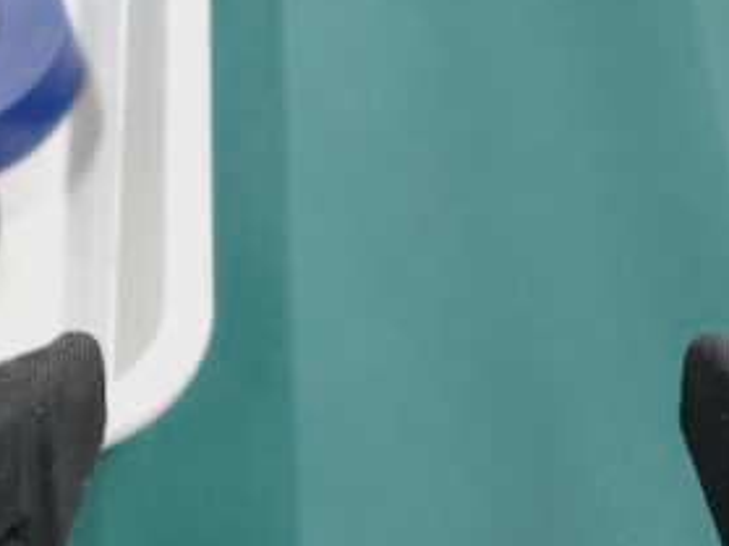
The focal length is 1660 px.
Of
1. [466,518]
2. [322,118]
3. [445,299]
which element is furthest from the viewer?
[322,118]

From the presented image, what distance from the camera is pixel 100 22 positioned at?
43.7cm

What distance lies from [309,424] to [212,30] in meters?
0.126

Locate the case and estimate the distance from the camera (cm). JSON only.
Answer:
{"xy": [160, 215], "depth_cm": 34.7}

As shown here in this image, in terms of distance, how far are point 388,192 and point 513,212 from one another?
31 millimetres

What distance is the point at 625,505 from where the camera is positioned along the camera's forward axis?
1.126 feet

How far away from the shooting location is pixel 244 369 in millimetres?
369

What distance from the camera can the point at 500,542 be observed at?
0.340 meters

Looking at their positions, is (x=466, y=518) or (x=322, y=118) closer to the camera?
(x=466, y=518)

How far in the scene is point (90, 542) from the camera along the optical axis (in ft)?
1.130

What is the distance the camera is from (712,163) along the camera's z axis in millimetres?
398

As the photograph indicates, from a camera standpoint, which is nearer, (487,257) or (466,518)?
(466,518)

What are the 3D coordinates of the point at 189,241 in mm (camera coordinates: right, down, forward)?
(-36, -6, 338)

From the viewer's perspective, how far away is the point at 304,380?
367mm

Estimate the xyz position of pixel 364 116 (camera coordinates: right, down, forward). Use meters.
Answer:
(0.000, -0.039, 0.414)

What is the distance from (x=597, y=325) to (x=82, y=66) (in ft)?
0.494

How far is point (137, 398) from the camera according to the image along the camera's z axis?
0.318m

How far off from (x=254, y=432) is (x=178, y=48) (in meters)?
0.087
